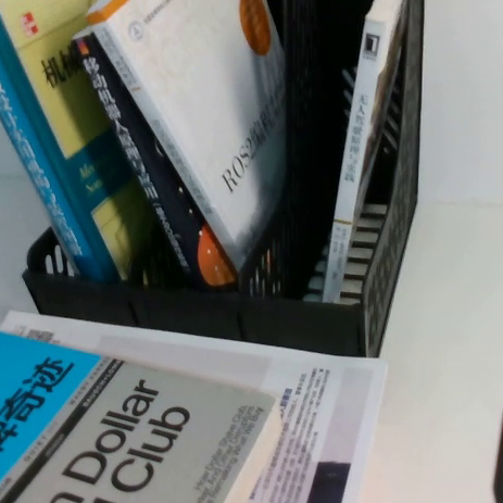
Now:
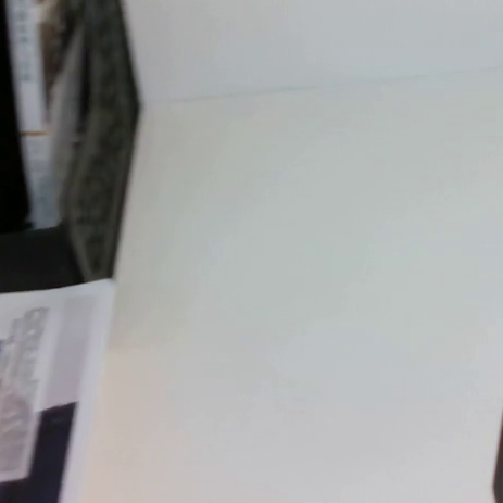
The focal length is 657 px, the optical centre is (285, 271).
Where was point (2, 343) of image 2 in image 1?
[291, 392]
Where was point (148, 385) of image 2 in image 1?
[400, 460]
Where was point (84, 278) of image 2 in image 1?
[365, 353]
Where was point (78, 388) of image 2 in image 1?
[353, 451]
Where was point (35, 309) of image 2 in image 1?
[319, 369]
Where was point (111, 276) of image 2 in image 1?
[376, 353]
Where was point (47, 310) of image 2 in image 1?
[328, 372]
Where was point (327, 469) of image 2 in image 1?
out of view
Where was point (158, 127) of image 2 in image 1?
[430, 225]
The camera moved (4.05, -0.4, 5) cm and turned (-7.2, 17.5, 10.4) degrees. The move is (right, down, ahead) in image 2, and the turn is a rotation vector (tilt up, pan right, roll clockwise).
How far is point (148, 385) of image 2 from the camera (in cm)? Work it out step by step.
In image 1: (400, 460)
Lens distortion: small
With the camera's turn undone = (400, 460) rotated by (7.2, -17.5, -10.4) degrees = (222, 366)
Shift in x = 222 - 148 = 74 px
Pixels from centre = 222 - 285 = -63 px
Depth = (focal length * move right - pixels from centre * move ahead) / shift = (657 * 4.05 - (-63) * 5) / 74 = (2660.85 - (-315)) / 74 = 2975.85 / 74 = 40.2 cm
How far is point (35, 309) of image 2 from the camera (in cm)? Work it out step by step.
In image 1: (319, 369)
Lens distortion: small
With the camera's turn undone = (319, 369) rotated by (7.2, -17.5, -10.4) degrees = (126, 298)
Shift in x = 126 - 35 = 91 px
Pixels from centre = 126 - 285 = -159 px
Depth = (focal length * move right - pixels from centre * move ahead) / shift = (657 * 4.05 - (-159) * 5) / 91 = (2660.85 - (-795)) / 91 = 3455.85 / 91 = 38.0 cm
